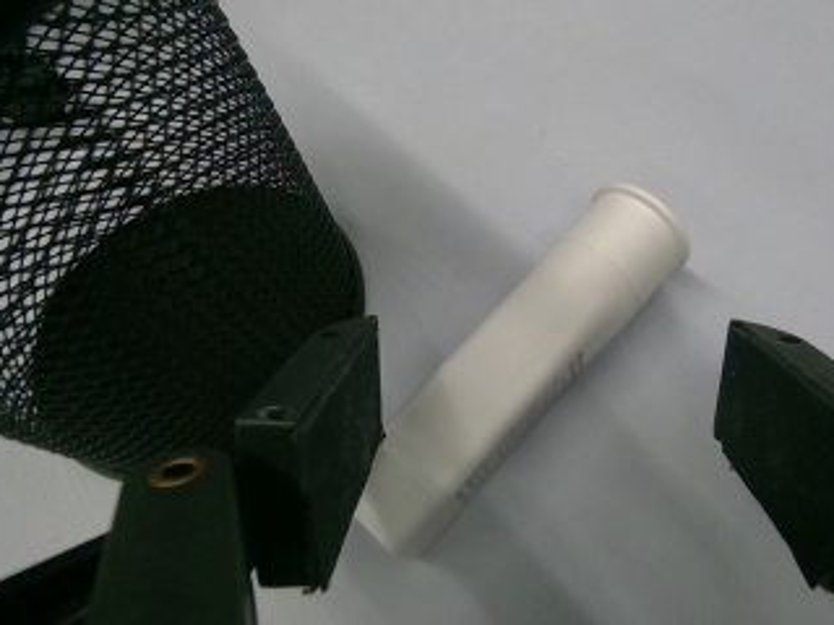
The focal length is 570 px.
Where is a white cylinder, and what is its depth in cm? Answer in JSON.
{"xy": [465, 417], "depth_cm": 10.8}
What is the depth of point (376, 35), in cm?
19.6
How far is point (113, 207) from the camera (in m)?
0.072
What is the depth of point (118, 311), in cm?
8.0
